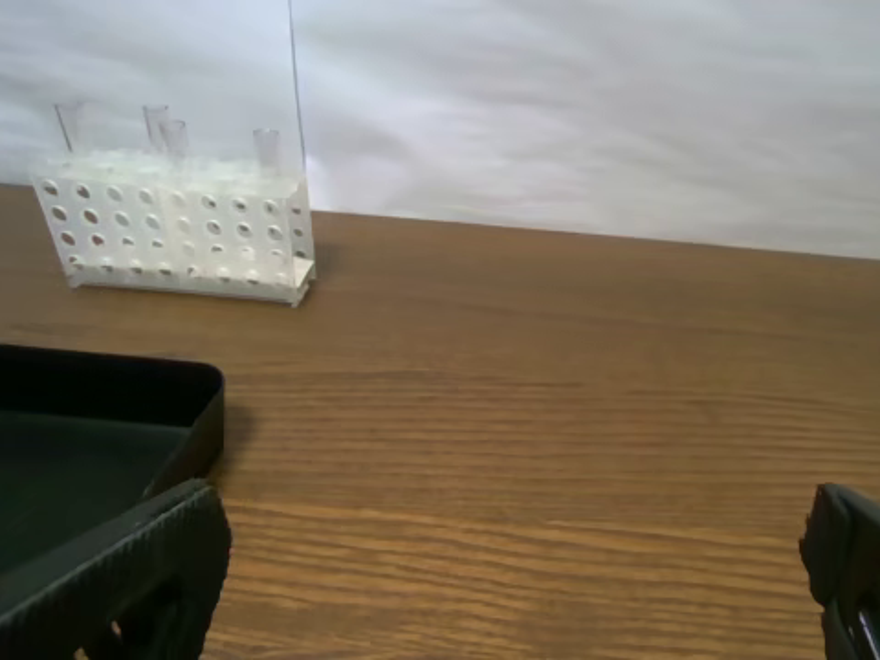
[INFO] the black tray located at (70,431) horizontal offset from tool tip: 10 inches left
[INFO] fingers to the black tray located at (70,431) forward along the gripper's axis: 6 inches
